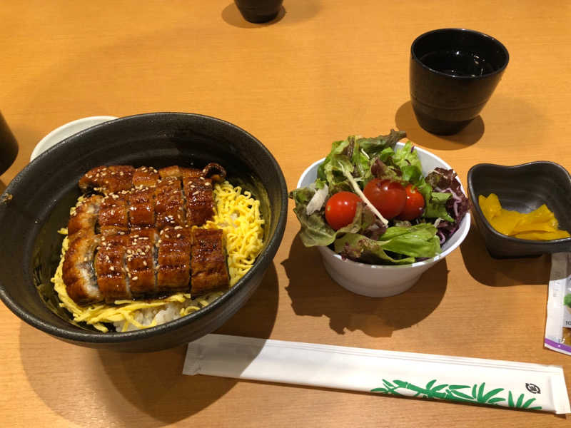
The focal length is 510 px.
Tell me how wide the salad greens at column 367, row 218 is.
0.117 meters

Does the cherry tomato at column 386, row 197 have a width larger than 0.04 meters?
no

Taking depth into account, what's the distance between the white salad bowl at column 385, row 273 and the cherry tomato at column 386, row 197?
0.048 meters

